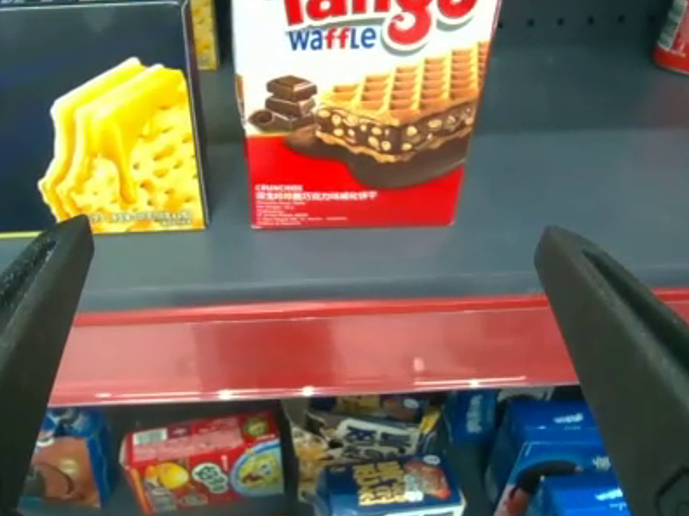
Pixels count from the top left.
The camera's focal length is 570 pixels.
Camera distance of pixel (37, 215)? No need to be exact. around 253 mm
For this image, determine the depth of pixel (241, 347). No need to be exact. around 245 mm
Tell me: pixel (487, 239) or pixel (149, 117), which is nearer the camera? pixel (149, 117)
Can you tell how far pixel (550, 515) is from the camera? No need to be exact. around 495 mm
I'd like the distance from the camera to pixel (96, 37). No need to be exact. around 207 mm
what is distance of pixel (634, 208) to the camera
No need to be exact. around 309 mm
